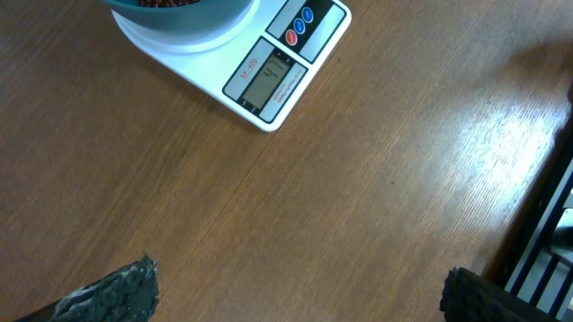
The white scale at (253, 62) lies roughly 24.8 centimeters from the fingertips.
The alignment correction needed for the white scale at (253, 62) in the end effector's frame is 5.0 centimeters left and 3.6 centimeters up.
